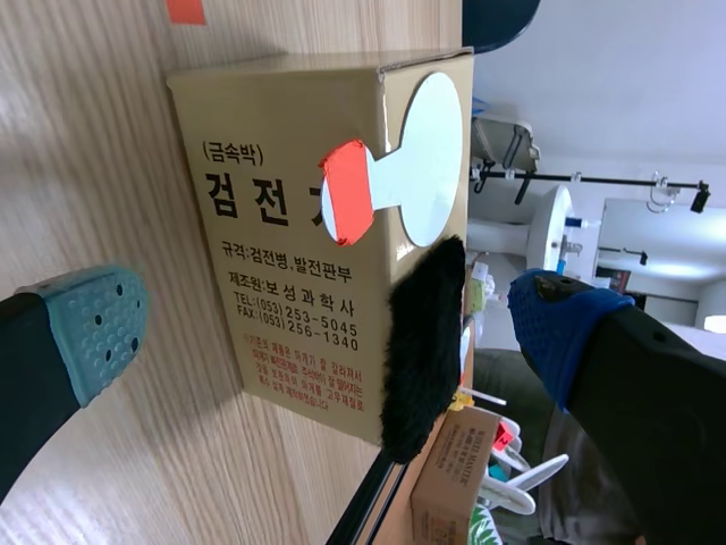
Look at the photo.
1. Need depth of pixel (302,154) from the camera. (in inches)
Pixel (302,154) is at a depth of 6.4 inches.
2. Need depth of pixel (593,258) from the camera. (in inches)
Pixel (593,258) is at a depth of 89.2 inches.
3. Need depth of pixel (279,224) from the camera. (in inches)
Pixel (279,224) is at a depth of 7.3 inches.
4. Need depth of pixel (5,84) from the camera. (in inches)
Pixel (5,84) is at a depth of 5.4 inches.
